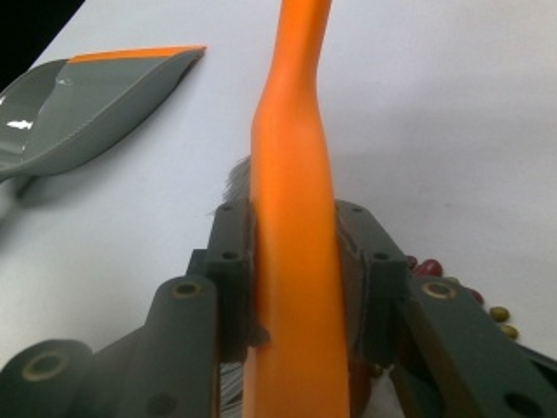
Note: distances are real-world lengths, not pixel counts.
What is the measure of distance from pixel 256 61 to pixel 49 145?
0.179 metres

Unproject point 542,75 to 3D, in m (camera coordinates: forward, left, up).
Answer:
(0.154, -0.103, 0.052)

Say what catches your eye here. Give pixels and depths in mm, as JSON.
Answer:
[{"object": "dustpan", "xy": [77, 105], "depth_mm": 303}, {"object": "orange brush handle", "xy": [295, 216], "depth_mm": 90}]

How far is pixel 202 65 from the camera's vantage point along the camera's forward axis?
26.1cm

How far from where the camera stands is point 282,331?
0.259 ft

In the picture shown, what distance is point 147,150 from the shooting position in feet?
0.767

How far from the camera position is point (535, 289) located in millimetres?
117

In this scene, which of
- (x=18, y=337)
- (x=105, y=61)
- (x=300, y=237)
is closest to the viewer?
(x=300, y=237)

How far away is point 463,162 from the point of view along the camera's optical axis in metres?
0.147

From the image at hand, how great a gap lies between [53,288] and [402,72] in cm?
21.5

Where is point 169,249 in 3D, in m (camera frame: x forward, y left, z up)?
(0.182, 0.053, -0.020)

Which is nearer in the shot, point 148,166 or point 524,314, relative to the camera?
point 524,314

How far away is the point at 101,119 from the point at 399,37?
0.582 feet

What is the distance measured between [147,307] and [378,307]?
125 millimetres

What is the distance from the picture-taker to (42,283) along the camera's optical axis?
20.8 cm

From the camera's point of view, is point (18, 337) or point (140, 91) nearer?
point (18, 337)

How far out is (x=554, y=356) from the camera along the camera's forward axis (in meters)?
0.107

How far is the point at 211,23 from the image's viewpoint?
11.32 inches
